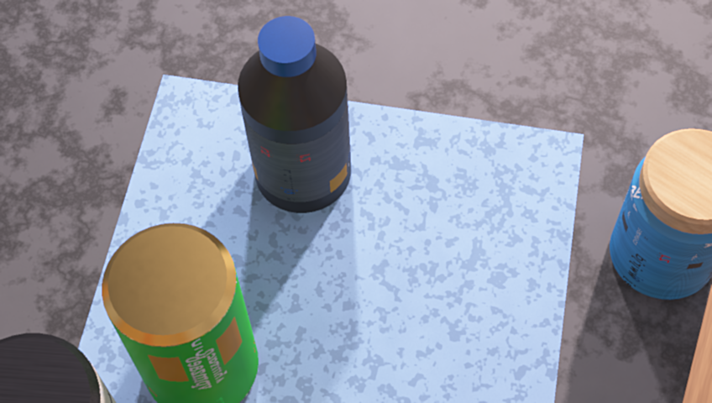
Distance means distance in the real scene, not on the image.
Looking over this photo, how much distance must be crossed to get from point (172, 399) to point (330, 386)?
9.3 centimetres

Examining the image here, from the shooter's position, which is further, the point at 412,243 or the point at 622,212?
the point at 412,243

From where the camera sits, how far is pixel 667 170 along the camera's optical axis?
2.041 ft

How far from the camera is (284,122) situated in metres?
0.639

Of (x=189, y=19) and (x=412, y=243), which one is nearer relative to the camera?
(x=412, y=243)

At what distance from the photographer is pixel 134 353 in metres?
0.589

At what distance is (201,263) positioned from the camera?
578 millimetres

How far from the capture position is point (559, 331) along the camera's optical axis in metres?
0.687

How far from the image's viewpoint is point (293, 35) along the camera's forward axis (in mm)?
619

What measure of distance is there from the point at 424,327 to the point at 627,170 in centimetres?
16.5

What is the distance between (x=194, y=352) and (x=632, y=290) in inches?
10.72

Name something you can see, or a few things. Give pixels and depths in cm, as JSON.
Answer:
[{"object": "bottle", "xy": [295, 117], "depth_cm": 63.8}]

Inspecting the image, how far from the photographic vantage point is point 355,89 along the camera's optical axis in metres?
0.770

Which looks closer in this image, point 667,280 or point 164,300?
point 164,300

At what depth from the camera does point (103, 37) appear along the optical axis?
31.26 inches

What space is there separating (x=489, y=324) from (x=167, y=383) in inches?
7.61

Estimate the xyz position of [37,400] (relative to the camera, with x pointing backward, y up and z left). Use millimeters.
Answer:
(-560, -94, 151)

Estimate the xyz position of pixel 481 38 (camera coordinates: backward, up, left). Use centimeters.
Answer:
(-78.6, 10.9, -8.3)
